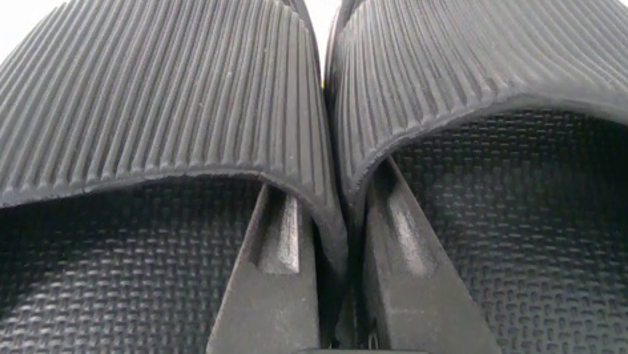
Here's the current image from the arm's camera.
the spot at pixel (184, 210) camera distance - 104 millimeters
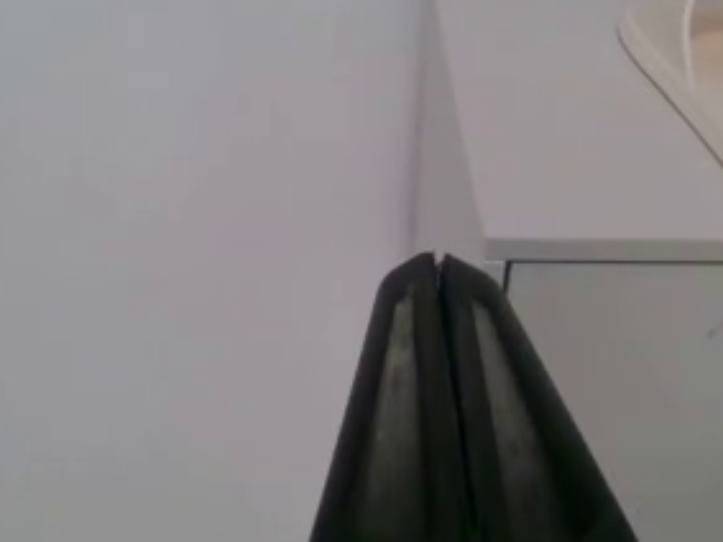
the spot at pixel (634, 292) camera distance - 273 millimeters
